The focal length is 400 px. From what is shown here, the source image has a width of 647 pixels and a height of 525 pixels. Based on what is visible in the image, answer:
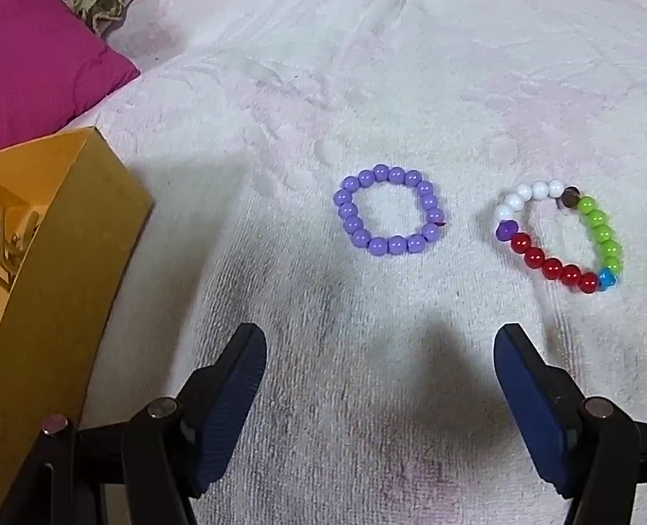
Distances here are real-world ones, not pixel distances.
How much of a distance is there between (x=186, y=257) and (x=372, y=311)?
0.325 feet

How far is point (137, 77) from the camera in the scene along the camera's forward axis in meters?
0.389

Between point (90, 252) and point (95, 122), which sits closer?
point (90, 252)

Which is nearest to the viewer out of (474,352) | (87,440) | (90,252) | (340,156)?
(87,440)

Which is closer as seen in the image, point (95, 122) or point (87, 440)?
point (87, 440)

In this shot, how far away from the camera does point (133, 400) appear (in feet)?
0.522

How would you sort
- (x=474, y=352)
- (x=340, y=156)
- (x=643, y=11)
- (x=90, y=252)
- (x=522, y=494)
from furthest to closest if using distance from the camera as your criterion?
(x=643, y=11) > (x=340, y=156) > (x=90, y=252) > (x=474, y=352) > (x=522, y=494)

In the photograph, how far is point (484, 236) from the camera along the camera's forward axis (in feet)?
0.562

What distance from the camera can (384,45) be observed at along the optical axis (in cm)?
28.6

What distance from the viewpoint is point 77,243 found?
0.535 feet

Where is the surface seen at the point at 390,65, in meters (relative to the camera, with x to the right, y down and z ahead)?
(0.047, -0.147, 0.265)

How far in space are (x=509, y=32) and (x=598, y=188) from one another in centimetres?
20.1

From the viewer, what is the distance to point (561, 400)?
0.073m

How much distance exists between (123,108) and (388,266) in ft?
1.015

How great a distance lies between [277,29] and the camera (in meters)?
0.360

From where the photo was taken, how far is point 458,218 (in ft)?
0.588

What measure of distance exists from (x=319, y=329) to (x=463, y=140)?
132mm

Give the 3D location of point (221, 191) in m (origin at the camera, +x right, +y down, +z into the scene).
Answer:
(-0.059, -0.040, 0.218)

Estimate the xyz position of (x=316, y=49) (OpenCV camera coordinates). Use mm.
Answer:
(-11, -182, 305)

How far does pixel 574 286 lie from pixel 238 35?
16.37 inches

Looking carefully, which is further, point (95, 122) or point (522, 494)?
point (95, 122)

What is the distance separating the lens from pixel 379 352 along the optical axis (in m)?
0.154

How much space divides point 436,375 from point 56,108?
437mm
